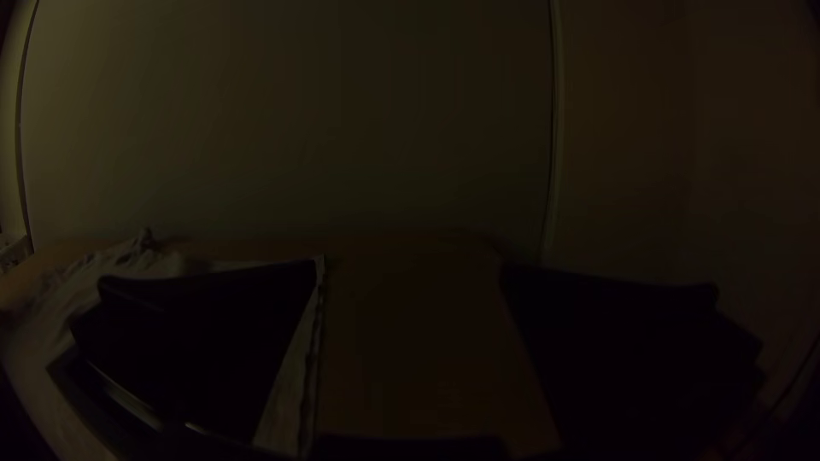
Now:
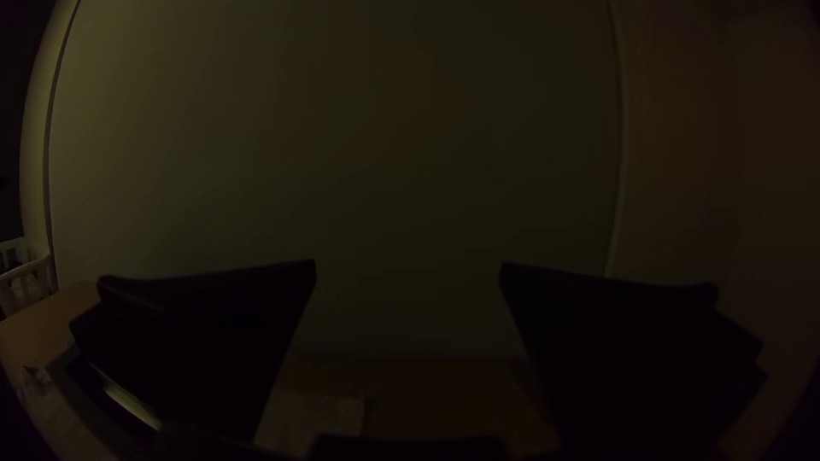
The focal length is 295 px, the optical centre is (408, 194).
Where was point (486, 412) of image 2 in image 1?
[452, 263]
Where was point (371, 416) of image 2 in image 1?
[334, 273]
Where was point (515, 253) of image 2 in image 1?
[460, 120]
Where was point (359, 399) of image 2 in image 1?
[320, 263]
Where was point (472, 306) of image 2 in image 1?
[425, 172]
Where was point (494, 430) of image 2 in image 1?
[462, 276]
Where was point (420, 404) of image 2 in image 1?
[383, 260]
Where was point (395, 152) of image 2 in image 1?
[341, 35]
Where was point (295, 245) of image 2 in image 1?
[255, 128]
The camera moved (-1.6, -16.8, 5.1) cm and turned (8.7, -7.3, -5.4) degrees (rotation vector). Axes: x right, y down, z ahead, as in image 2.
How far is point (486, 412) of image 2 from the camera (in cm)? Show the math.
Same point in image 1: (452, 263)
Lens distortion: too large to triangulate
Depth ~ 36.3 cm
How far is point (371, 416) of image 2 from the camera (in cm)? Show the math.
Same point in image 1: (334, 273)
Lens distortion: too large to triangulate
Depth ~ 35.2 cm
